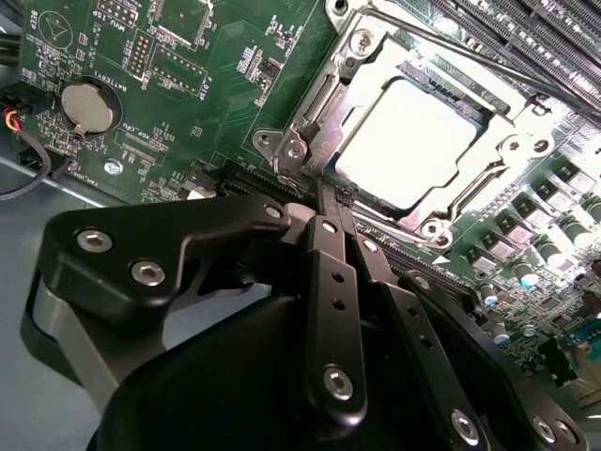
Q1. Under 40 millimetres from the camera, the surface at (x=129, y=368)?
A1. No

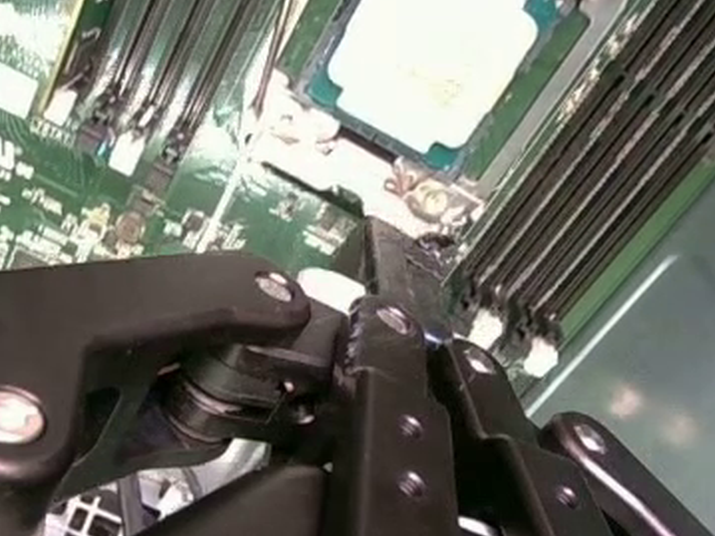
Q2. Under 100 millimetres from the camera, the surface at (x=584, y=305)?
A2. No

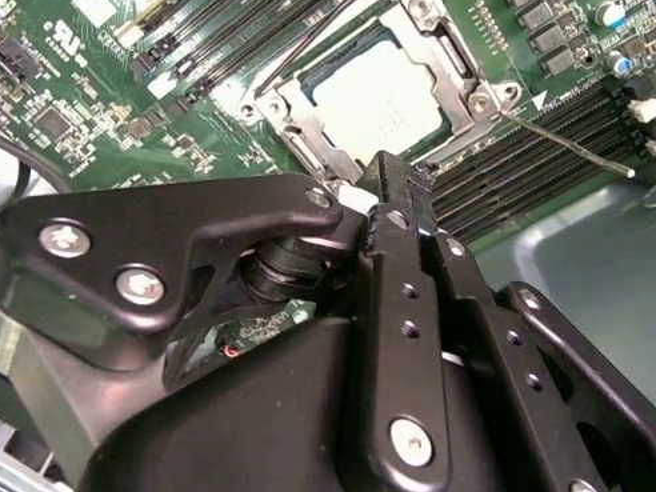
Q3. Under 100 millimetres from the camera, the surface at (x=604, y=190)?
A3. No

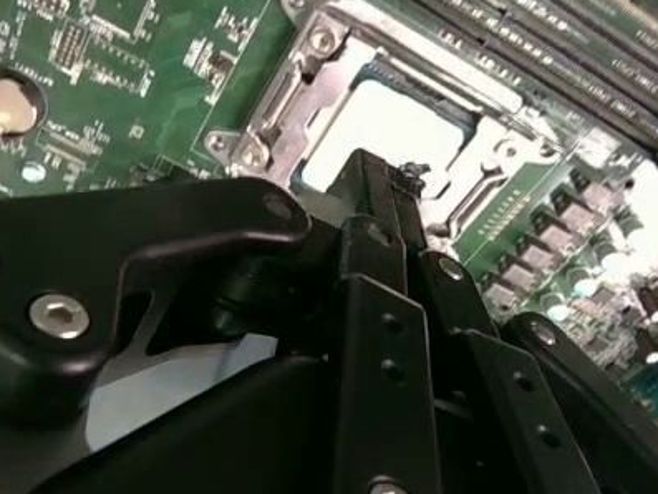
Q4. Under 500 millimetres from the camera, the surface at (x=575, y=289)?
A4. Yes

